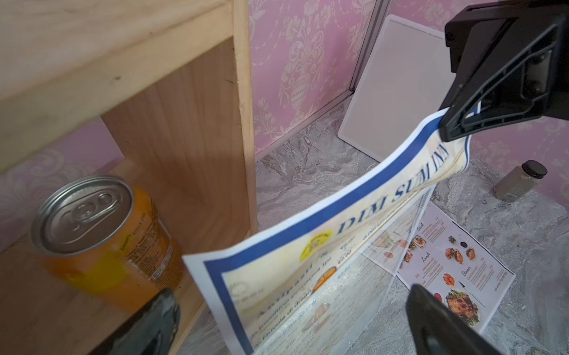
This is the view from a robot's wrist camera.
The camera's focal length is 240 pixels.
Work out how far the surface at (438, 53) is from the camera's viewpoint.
roughly 48.3 centimetres

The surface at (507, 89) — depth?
roughly 15.8 centimetres

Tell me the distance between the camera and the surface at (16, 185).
roughly 29.8 centimetres

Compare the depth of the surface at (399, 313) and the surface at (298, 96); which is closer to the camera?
the surface at (399, 313)

